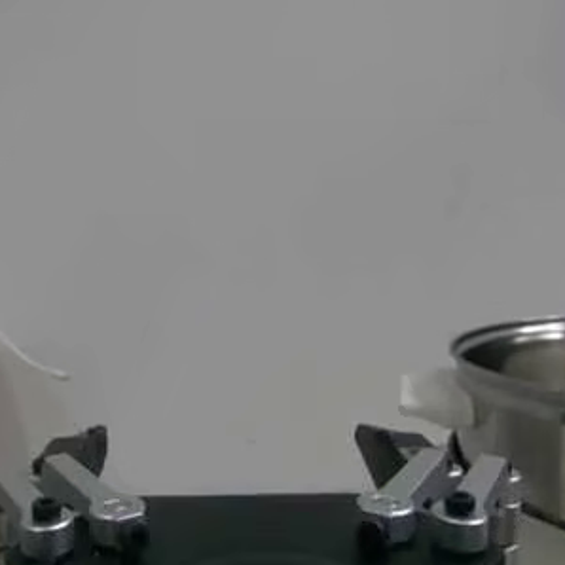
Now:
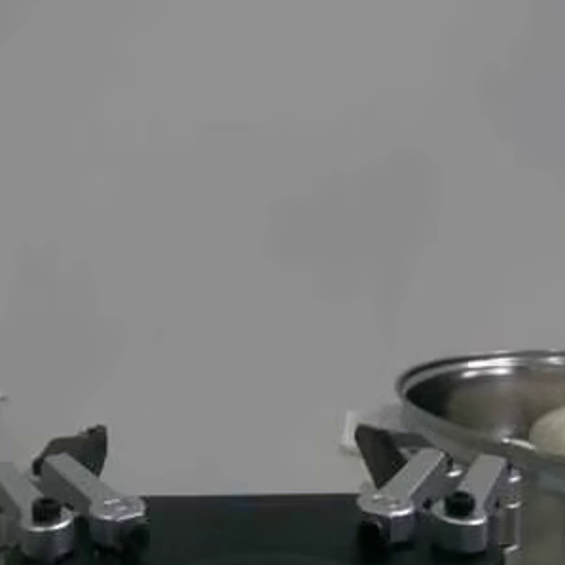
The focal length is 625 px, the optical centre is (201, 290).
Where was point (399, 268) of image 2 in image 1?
[444, 241]
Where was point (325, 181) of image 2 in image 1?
[368, 158]
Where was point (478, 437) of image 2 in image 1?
[536, 389]
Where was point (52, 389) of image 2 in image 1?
[109, 369]
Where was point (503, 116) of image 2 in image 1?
[546, 86]
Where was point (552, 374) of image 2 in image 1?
out of view
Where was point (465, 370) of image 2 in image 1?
[517, 336]
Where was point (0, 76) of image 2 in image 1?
[52, 71]
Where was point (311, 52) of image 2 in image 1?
[352, 32]
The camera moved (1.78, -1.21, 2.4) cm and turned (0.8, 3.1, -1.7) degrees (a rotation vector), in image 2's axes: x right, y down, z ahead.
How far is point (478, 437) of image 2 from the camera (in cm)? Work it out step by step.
In image 1: (536, 389)
Lens distortion: small
Without the rotation = (536, 389) rotated by (-0.8, -3.1, 1.7) degrees = (491, 404)
Parallax in y = 404 - 437 = -33 px
Pixels from centre = 404 - 290 = 114 px
Depth = (focal length * move down - pixels from centre * move ahead) / parallax = (625 * (-1.21) - 114 * 2.4) / (-33) = (-756.25 - 273.6) / (-33) = -1029.85 / (-33) = 31.2 cm
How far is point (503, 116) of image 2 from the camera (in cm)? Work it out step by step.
In image 1: (546, 86)
Lens distortion: small
Without the rotation = (546, 86) rotated by (-0.8, -3.1, 1.7) degrees = (507, 111)
Parallax in y = 111 - 116 = -5 px, too small to triangulate
Depth: about 65.6 cm
